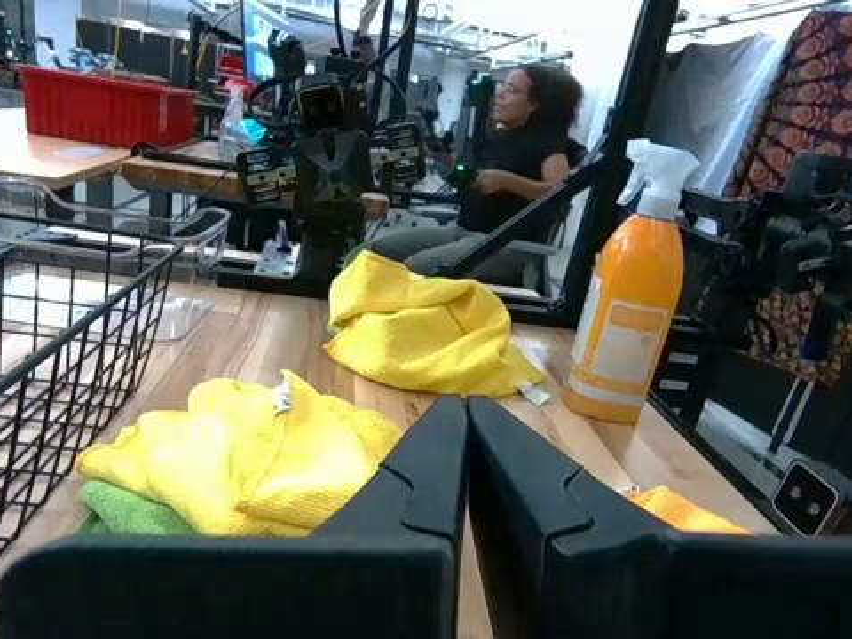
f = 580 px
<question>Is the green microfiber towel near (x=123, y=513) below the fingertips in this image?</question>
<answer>Yes.</answer>
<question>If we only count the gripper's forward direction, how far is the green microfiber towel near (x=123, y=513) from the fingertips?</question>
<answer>The fingertips would come level with the green microfiber towel near (x=123, y=513) after a forward move of 145 mm.</answer>
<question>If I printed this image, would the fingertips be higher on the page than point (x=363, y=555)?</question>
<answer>Yes.</answer>
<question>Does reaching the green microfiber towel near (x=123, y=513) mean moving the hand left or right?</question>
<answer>Measured against the claw, the green microfiber towel near (x=123, y=513) lies left.</answer>
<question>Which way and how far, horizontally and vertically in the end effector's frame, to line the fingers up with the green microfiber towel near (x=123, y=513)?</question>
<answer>The alignment correction needed for the green microfiber towel near (x=123, y=513) in gripper coordinates is 161 mm to the left and 136 mm down.</answer>
